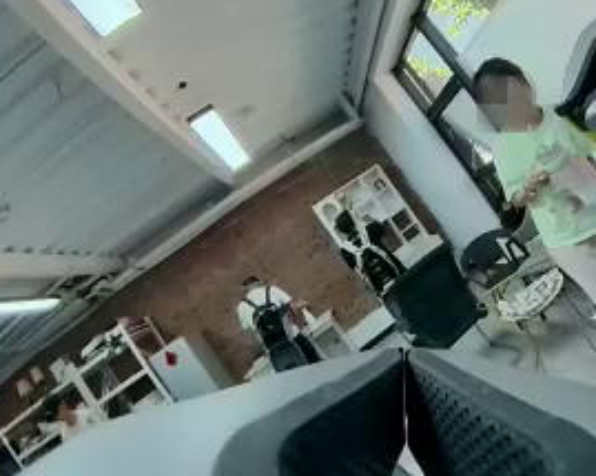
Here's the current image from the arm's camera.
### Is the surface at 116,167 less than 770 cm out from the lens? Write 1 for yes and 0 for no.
1

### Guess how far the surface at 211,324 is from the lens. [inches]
199.8

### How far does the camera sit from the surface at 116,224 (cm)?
430.2

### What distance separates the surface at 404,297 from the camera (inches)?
87.6

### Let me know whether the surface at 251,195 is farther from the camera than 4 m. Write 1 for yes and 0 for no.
1

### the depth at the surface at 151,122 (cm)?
250.4

